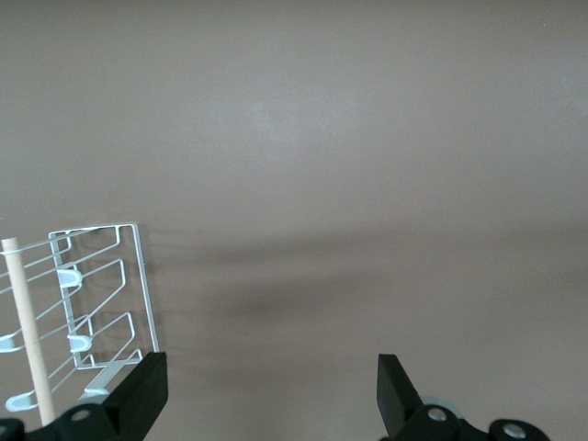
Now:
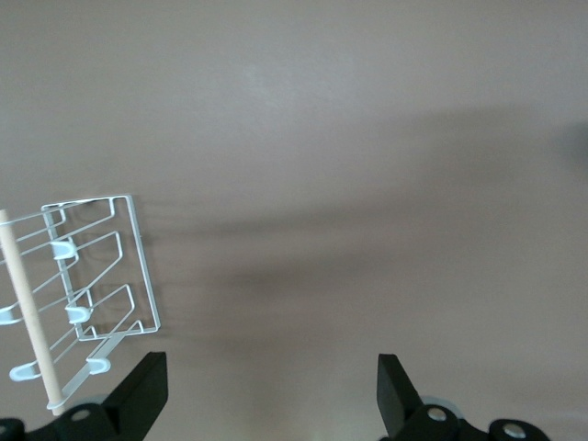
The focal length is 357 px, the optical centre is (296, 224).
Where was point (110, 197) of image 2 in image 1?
[116, 226]
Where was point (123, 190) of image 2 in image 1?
[129, 219]
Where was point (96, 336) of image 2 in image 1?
[94, 365]
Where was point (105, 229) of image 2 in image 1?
[110, 256]
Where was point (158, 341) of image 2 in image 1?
hidden
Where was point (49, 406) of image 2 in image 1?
hidden
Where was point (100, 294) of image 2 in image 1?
[101, 322]
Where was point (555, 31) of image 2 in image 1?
[546, 74]
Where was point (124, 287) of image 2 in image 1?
[125, 315]
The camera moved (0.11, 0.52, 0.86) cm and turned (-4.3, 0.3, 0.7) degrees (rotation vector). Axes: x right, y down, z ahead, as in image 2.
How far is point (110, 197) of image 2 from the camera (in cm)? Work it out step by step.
Match in image 1: (116, 226)
Lens distortion: small
Corrected for the turn = (116, 226) rotated by (4.3, -0.3, -0.7) degrees = (113, 201)
Disparity in y = 201 - 197 = 4 px, too small to triangulate
Depth ~ 53.2 cm
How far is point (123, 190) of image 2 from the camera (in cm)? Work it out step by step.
Match in image 1: (129, 219)
Lens distortion: small
Corrected for the turn = (129, 219) rotated by (4.3, -0.3, -0.7) degrees = (126, 194)
Disparity in y = 194 - 190 = 4 px, too small to triangulate
Depth ~ 53.2 cm
